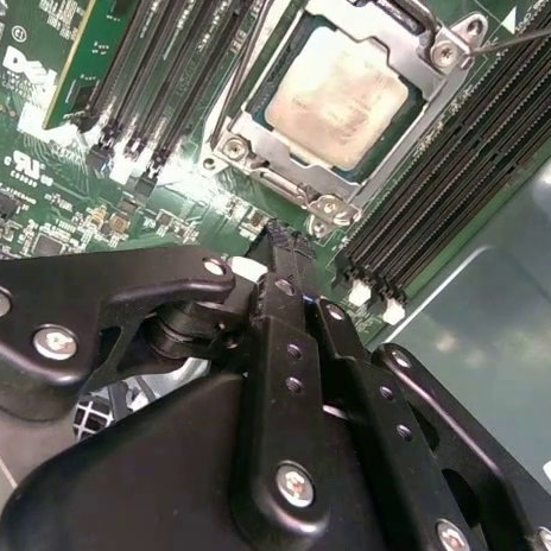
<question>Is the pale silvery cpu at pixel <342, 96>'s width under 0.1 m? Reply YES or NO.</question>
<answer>YES</answer>
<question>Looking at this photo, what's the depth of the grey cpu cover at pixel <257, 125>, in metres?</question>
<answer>0.18</answer>
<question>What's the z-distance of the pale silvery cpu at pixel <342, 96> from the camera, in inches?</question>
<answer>7</answer>
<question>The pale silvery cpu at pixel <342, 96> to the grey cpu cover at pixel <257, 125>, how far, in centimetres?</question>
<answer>3</answer>
